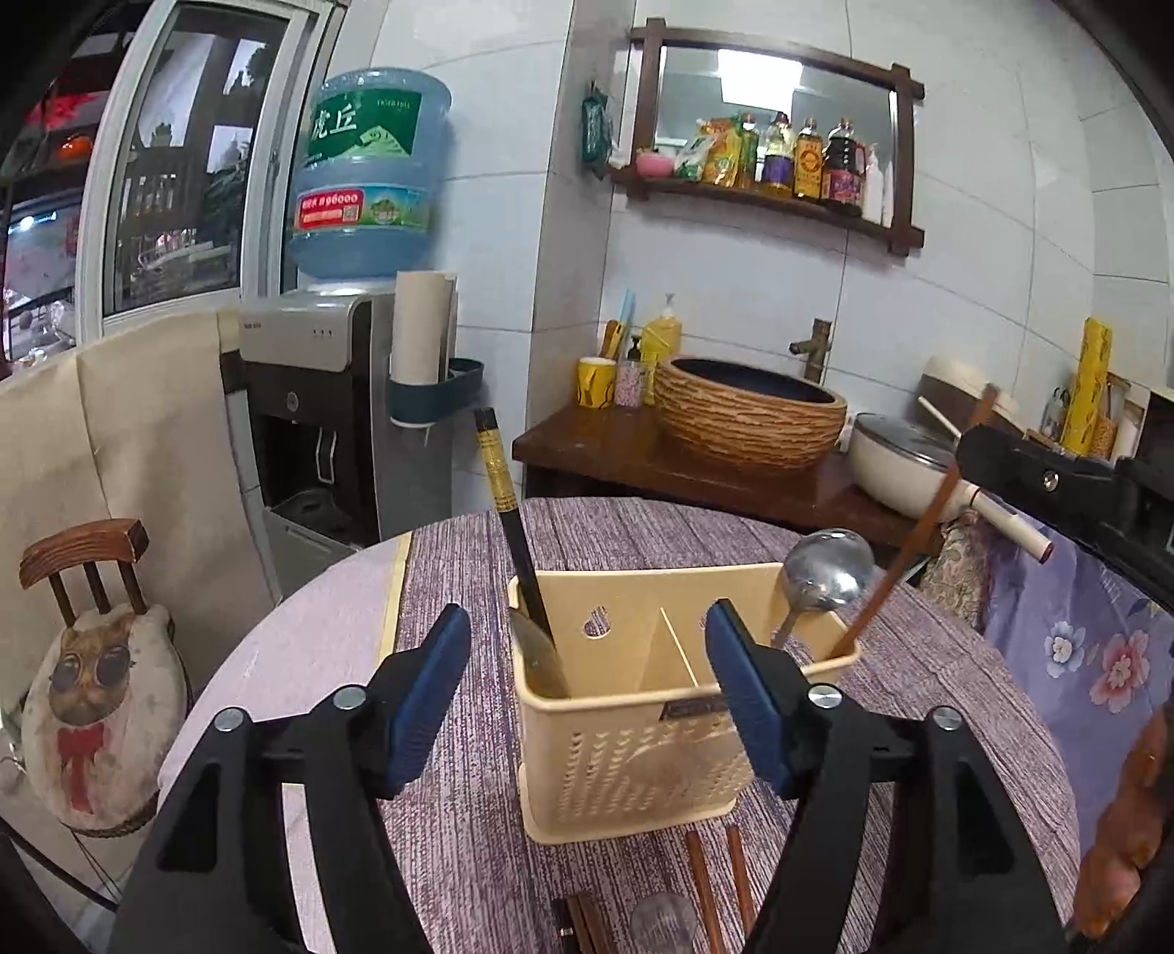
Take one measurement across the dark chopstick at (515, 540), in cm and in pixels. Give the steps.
Physical size ≈ 9.2 cm
Edges: (481, 408), (538, 625)
Apparent size = √((538 − 481)² + (625 − 408)²) = 224 px
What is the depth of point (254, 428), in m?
0.673
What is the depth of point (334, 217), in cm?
50.9
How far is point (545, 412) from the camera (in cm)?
89.2
